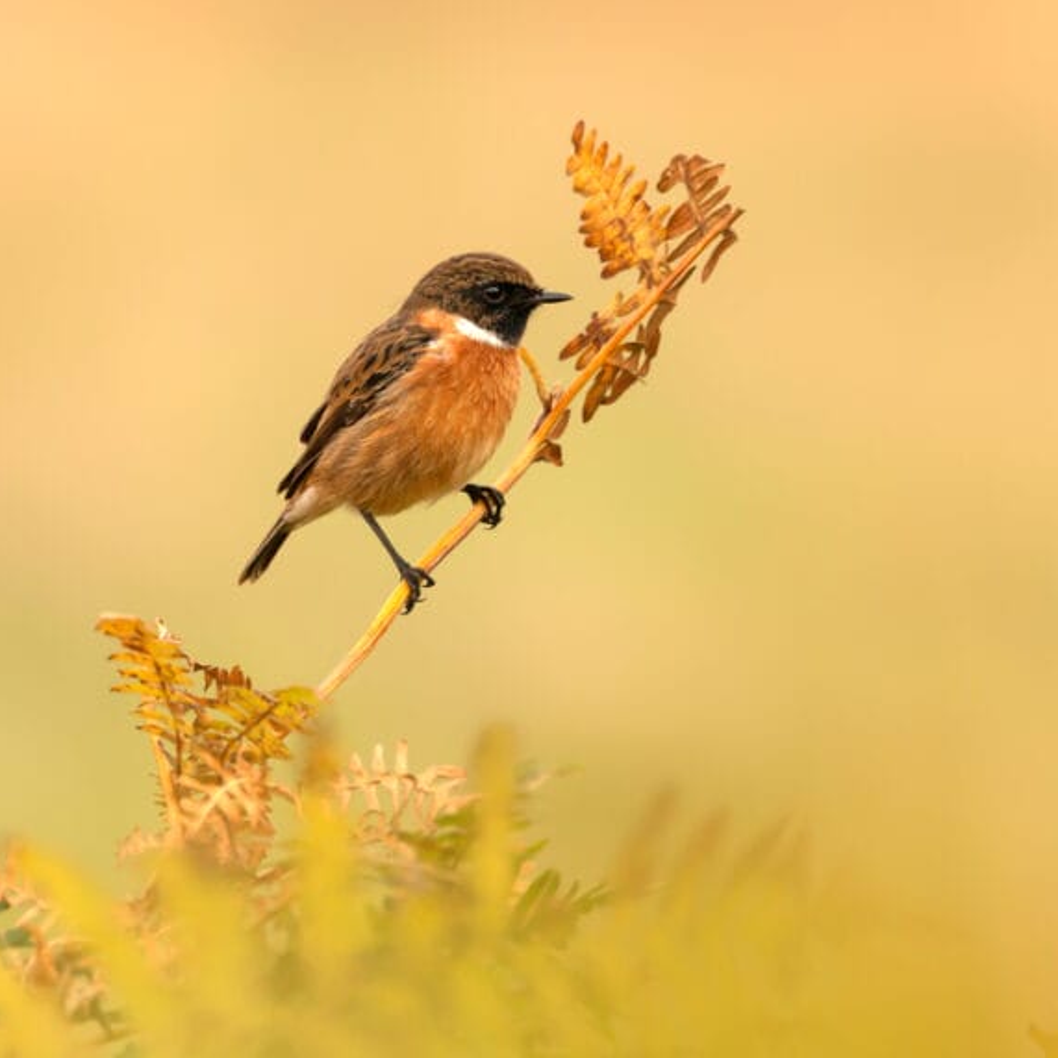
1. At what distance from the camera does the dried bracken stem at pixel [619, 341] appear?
Around 34.8 inches.
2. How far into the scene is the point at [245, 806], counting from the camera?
31.5 inches from the camera.
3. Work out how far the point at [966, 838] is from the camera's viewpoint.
Approximately 30.1 inches.
